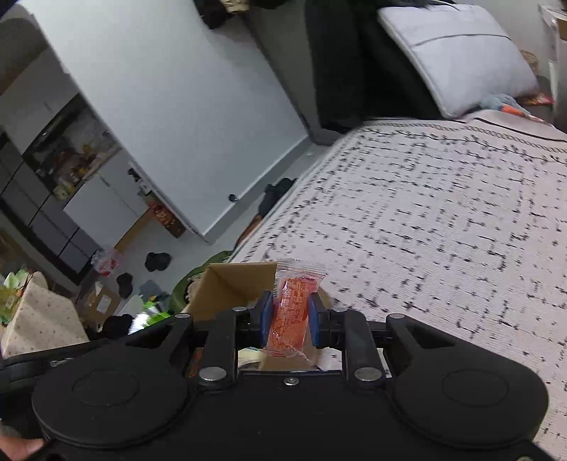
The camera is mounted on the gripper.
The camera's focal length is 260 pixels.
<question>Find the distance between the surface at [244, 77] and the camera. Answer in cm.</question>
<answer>about 127 cm</answer>
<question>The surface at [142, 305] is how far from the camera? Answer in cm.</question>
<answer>about 138 cm</answer>
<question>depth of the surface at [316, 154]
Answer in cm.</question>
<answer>about 158 cm</answer>
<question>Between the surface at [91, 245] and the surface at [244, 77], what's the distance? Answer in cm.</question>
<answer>about 241 cm</answer>
